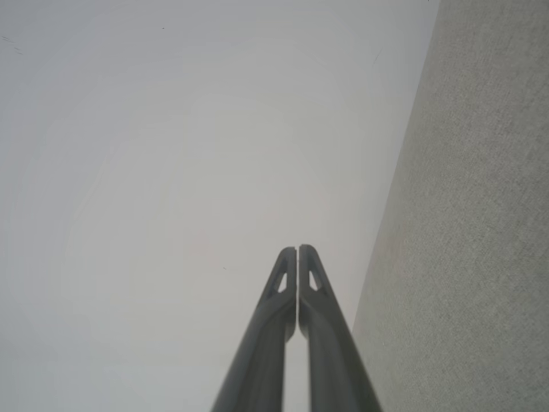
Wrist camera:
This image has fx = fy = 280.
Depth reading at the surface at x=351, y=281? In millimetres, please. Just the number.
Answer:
680
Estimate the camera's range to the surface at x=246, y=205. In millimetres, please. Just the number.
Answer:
596
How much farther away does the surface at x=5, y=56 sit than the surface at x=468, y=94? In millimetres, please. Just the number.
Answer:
254
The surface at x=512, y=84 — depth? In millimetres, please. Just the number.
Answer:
164
